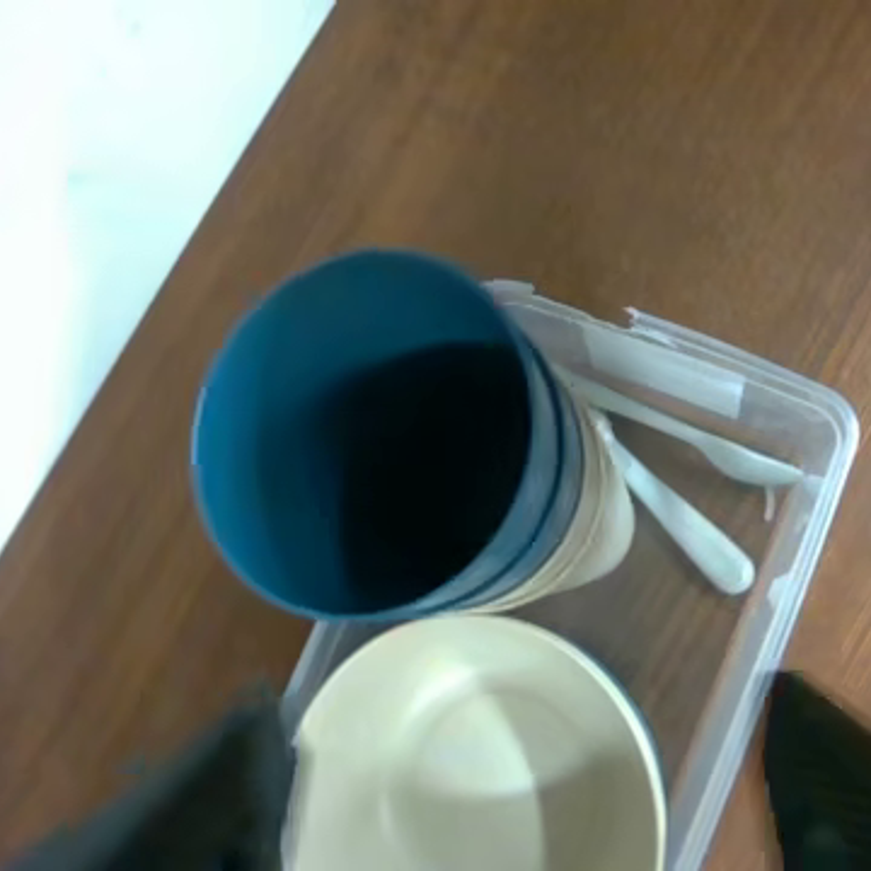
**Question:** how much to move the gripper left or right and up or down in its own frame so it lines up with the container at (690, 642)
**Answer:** Go 8 cm to the right and 20 cm down.

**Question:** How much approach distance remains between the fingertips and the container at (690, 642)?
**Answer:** I'd say 25 cm.

